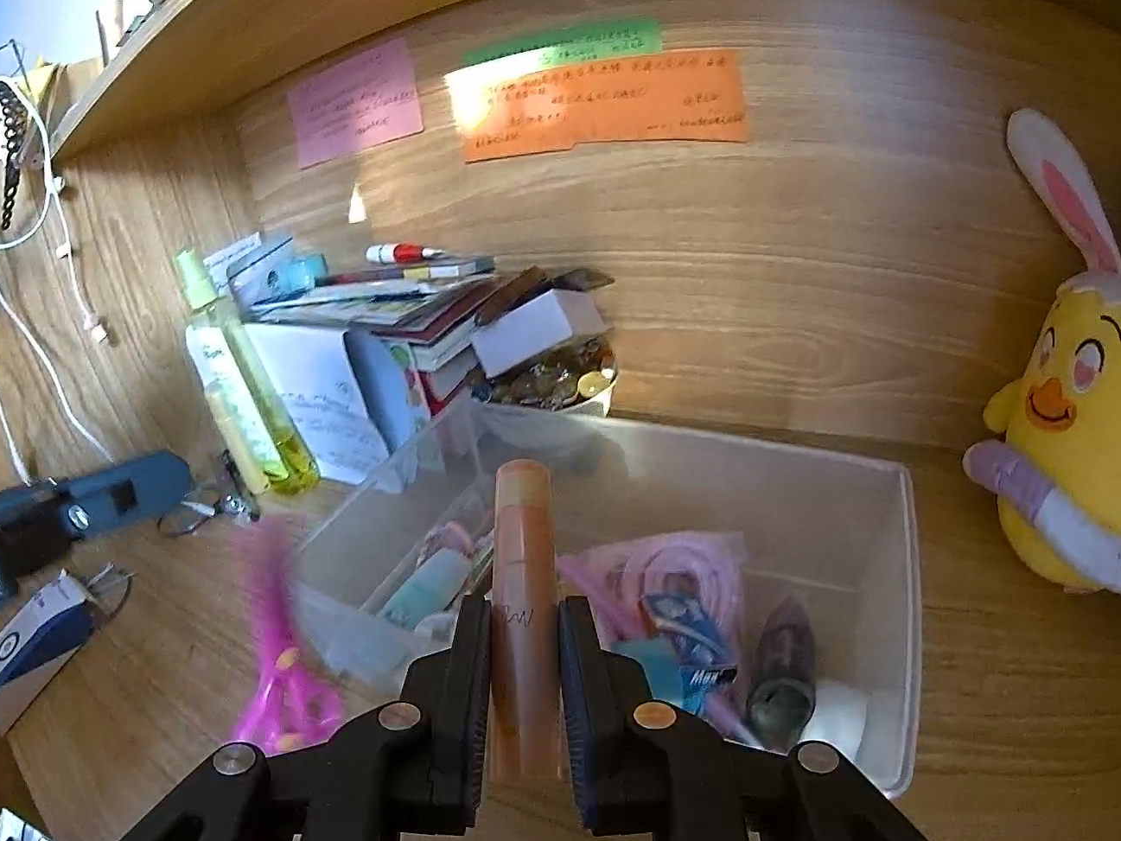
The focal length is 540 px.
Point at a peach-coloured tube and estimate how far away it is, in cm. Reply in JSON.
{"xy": [525, 687], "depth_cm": 10.6}
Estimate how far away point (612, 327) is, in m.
0.388
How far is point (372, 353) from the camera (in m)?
0.328
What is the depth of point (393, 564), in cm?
28.4
